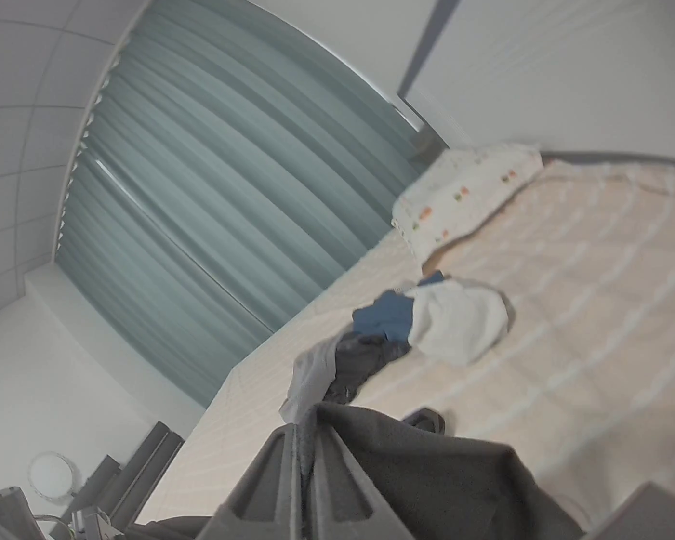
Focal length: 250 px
(1) Pixel (212, 465) is it farther from camera than pixel (88, 272)?
Solution: no
(2) Pixel (81, 155) farther than pixel (283, 359) by (metres)?
Solution: 0.49
(3) Estimate depth: pixel (92, 426). I need it in metres.
Solution: 1.50
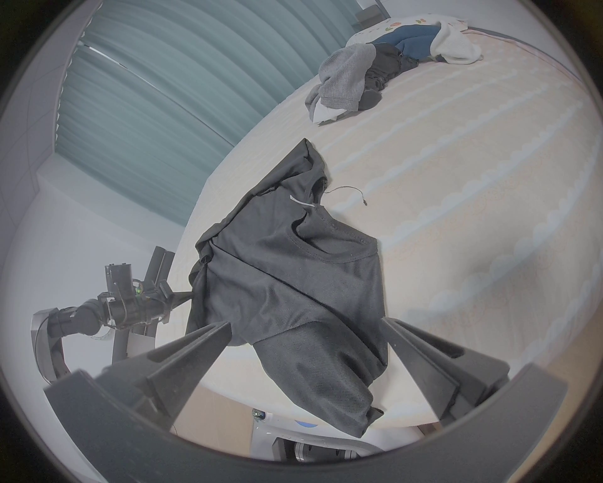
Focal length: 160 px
(4) Pixel (252, 323) is it farther from camera than pixel (381, 366)?
Solution: yes
(5) Pixel (199, 298) farther than pixel (259, 283) by (metres)?
Solution: 0.11
(6) Estimate depth: pixel (370, 332). I need it in metres.
Solution: 0.12
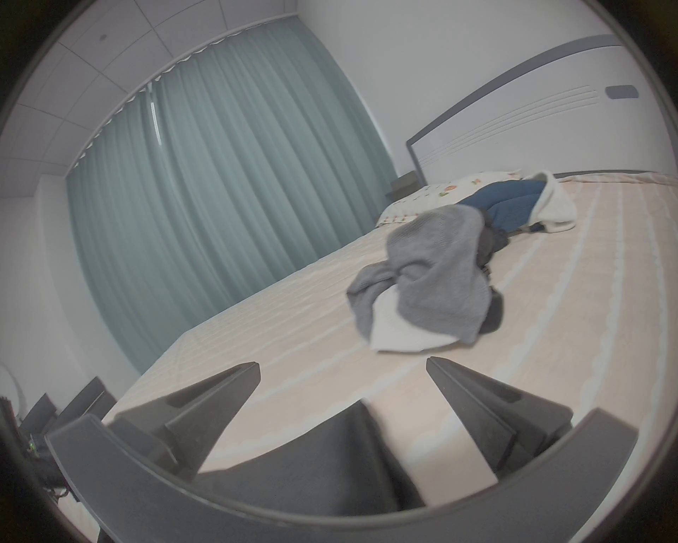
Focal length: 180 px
(7) Pixel (242, 194) is it farther from camera than pixel (248, 313)?
Solution: yes
(8) Pixel (449, 194) farther than pixel (502, 244) by (metres)?
Solution: 0.29
(9) Estimate depth: pixel (285, 358). I need it in metres.
Solution: 0.29
